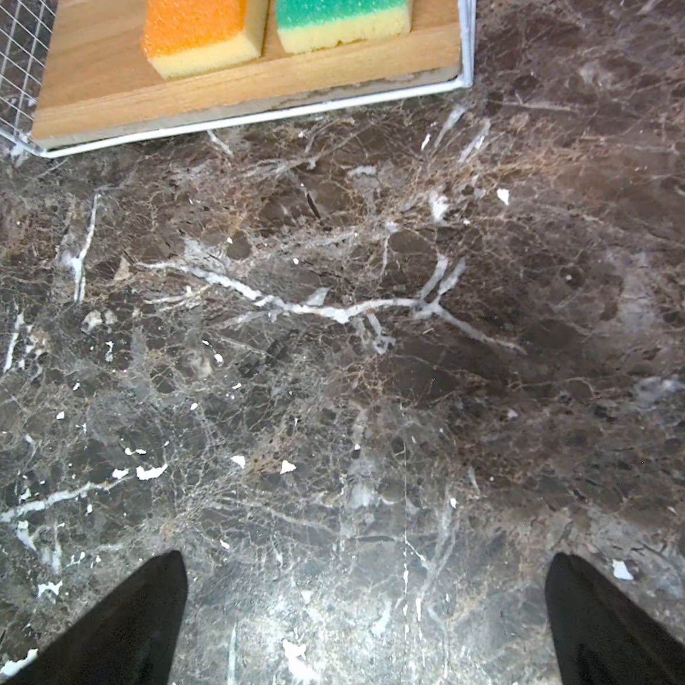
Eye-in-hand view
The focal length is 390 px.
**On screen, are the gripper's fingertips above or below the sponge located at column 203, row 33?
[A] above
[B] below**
B

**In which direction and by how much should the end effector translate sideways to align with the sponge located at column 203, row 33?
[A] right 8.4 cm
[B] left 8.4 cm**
B

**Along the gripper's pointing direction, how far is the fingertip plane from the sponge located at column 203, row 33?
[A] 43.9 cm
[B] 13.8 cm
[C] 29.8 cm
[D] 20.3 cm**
D

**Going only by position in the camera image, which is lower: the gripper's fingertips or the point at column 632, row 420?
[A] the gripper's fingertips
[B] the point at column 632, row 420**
A

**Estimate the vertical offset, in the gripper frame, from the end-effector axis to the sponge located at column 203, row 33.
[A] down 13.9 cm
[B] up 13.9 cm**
B

